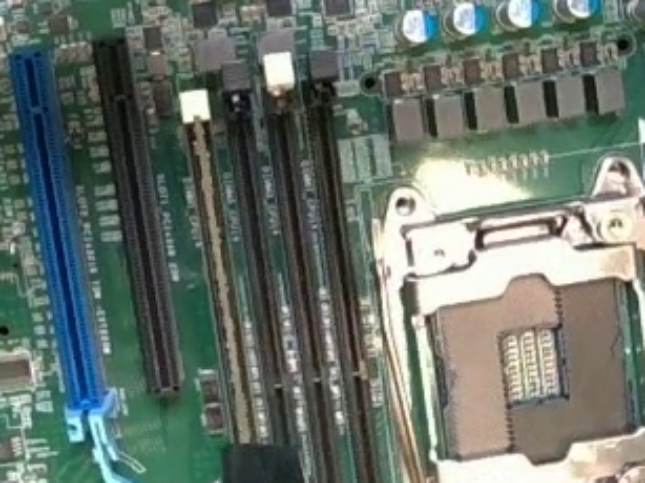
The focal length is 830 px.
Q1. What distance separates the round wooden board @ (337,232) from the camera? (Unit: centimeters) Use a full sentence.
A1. I don't see any round wooden board in this image.

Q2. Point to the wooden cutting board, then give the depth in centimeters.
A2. I can't answer that: there isn't a wooden cutting board in the photo.

Q3. Estimate the camera's range to the board @ (160,66). (Unit: centimeters) Use a full sentence.
A3. The depth of the board @ (160,66) is 20.3 cm.

Q4. From the point at (492,158), how far is the point at (507,269)? (Unit: centimeters) Use a full sentence.
A4. The distance separating the point at (492,158) and the point at (507,269) is roughly 2.9 cm.

